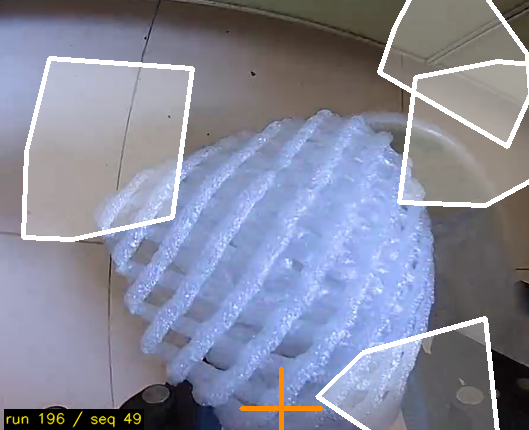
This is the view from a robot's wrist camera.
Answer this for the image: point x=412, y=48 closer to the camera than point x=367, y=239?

Nope

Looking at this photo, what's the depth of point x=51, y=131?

Approx. 26.7 cm

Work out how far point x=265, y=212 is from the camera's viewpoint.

Approx. 8.4 cm

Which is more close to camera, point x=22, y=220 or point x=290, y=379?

Point x=290, y=379

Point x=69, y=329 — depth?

Approx. 26.2 cm

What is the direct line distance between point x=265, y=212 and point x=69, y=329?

Approx. 25.9 cm

